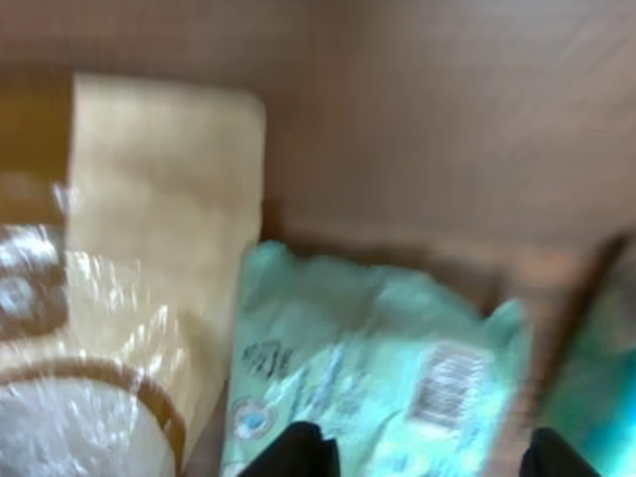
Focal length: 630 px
nearest to cam (the spot at (115,168)|the spot at (603,456))	The spot at (603,456)
sensor-to-spot at (502,331) distance	16.8 cm
point-to-point distance the spot at (603,456)–the spot at (162,267)	11.6 cm
Euclidean the spot at (265,106)–the spot at (502,331)	8.7 cm
spatial distance the spot at (115,168) to the spot at (411,386)	9.1 cm
the spot at (578,26) distance from lens	15.2 cm
the spot at (162,267) depth value	16.7 cm
